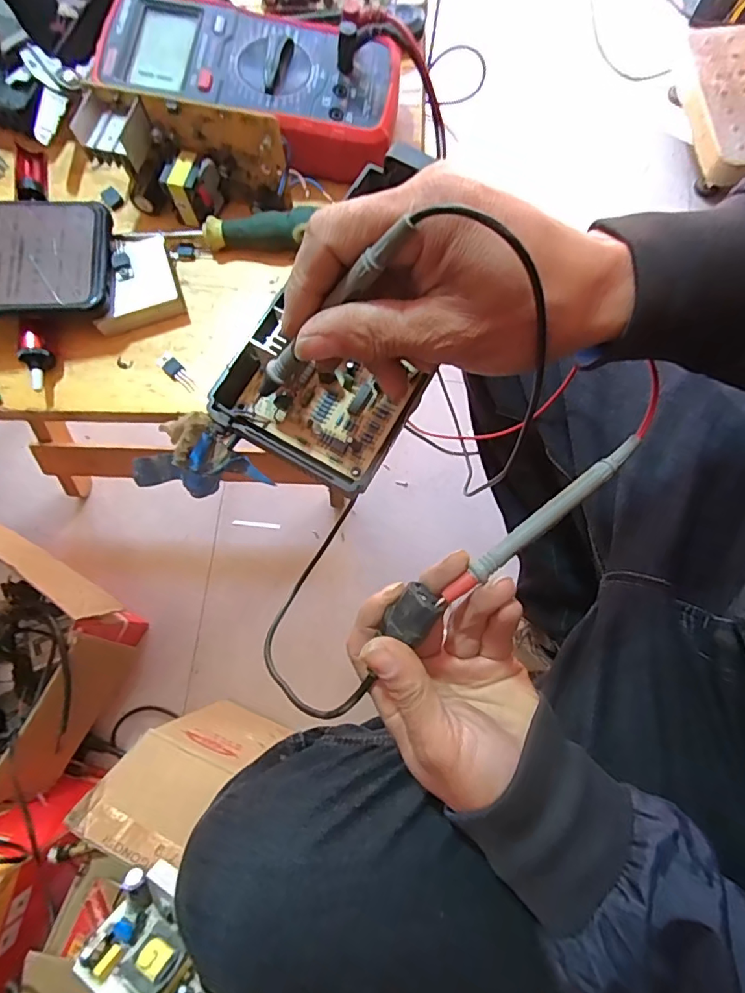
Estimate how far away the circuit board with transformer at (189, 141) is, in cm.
31.2
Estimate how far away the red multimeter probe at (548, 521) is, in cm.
26.3
